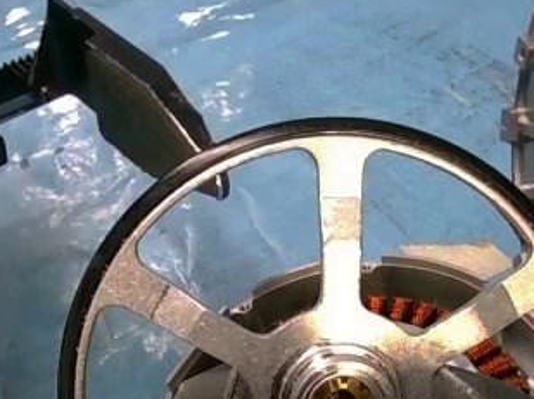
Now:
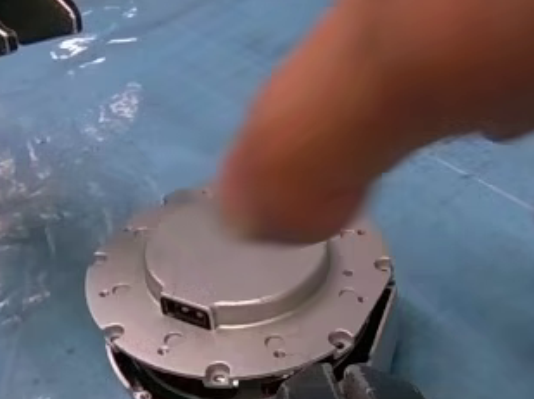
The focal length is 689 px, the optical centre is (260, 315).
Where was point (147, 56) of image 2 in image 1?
[262, 37]
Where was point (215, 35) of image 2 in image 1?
[344, 16]
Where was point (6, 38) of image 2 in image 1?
moved
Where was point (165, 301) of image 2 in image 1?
moved
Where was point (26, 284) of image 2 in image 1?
hidden
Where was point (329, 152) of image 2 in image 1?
moved
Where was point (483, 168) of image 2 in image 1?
out of view
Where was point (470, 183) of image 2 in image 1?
out of view
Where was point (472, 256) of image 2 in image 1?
out of view
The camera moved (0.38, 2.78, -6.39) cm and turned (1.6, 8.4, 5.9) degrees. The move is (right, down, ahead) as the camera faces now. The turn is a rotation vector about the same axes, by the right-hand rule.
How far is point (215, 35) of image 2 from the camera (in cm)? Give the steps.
Same point in image 1: (344, 16)
Lens distortion: small
Corrected for the turn = (344, 16) rotated by (-1.6, -8.4, -5.9) degrees = (213, 38)
Parallax in y = 38 - 35 = 3 px, too small to triangulate
Depth ≈ 43.6 cm
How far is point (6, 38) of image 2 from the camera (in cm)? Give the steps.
Same point in image 1: it moved, so can't triangulate
Depth ≈ 17.8 cm
